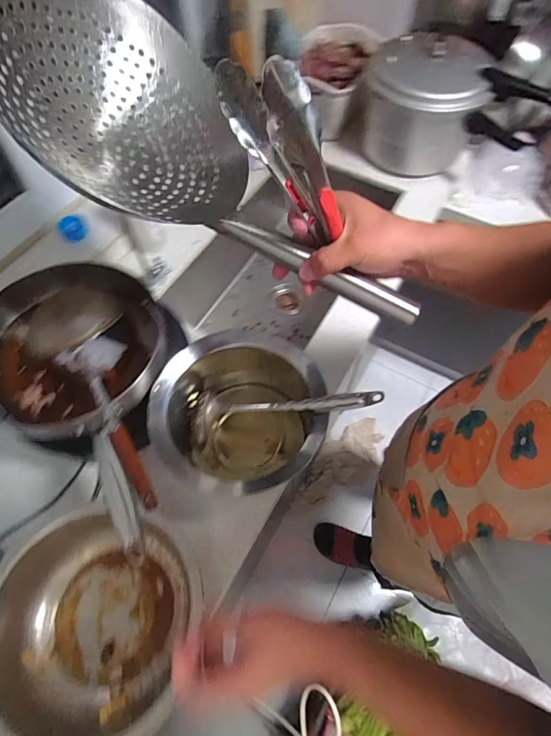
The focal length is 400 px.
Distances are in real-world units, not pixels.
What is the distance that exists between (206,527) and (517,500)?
0.502m

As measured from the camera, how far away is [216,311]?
3.644 feet

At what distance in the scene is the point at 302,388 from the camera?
789 millimetres

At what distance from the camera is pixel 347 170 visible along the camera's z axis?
3.475ft

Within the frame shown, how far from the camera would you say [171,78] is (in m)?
0.469

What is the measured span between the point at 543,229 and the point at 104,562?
0.744 meters

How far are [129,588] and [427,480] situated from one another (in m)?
0.484

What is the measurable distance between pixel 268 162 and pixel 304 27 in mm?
1032

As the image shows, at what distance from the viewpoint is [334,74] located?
1.069 metres

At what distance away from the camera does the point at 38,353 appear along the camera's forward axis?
2.019 feet

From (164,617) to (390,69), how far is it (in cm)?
116.7

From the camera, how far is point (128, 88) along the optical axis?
46.0 cm

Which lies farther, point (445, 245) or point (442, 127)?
point (442, 127)

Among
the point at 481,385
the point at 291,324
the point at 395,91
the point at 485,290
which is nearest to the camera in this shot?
the point at 481,385

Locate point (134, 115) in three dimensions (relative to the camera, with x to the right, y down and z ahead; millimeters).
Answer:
(-164, -293, 467)

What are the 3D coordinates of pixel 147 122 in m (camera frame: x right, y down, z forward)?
(-0.151, -0.288, 0.472)

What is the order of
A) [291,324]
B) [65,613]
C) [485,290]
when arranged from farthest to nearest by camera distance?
1. [291,324]
2. [65,613]
3. [485,290]

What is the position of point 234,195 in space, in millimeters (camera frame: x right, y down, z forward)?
(-44, -189, 438)

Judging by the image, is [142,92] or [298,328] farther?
[298,328]

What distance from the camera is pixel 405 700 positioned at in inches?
12.44

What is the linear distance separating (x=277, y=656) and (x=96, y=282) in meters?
0.609

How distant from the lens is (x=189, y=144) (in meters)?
0.486

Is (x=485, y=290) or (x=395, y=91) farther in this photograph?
(x=395, y=91)
